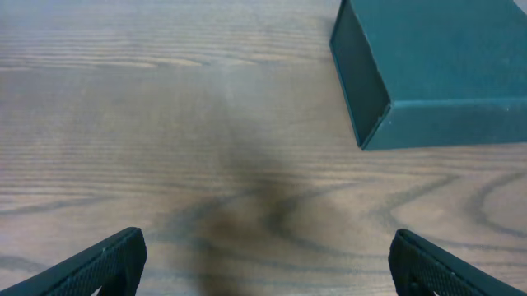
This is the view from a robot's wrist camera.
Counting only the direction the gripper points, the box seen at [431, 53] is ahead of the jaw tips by 209 mm.
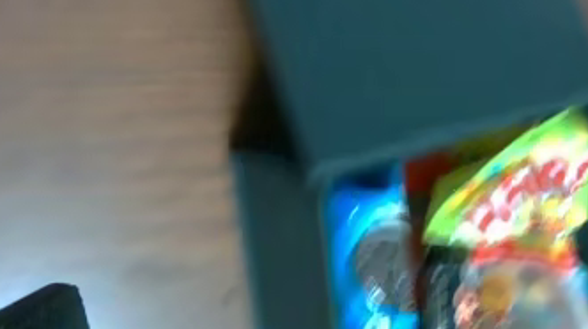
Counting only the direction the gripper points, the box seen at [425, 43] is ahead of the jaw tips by 177 mm.
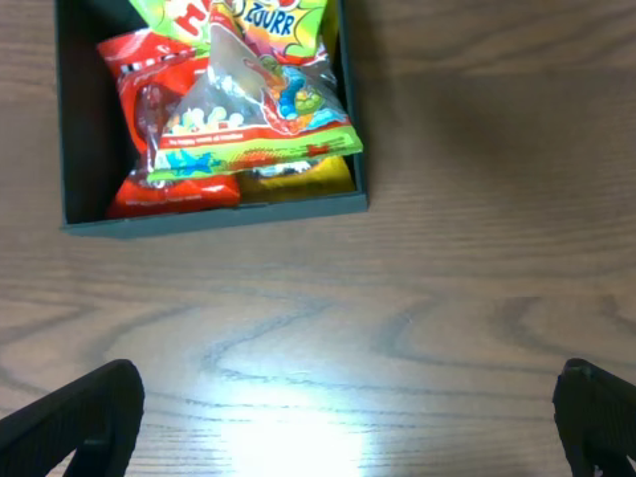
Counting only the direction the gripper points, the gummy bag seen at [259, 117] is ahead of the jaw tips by 189 mm.
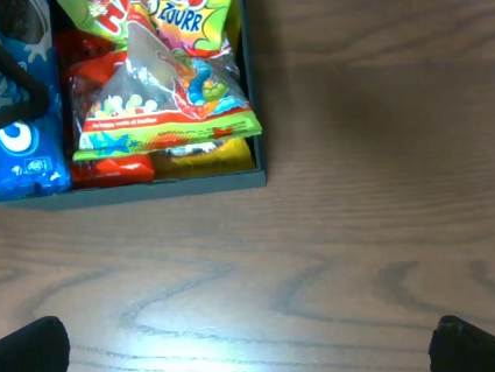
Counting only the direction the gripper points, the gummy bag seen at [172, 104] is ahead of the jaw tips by 189 mm.
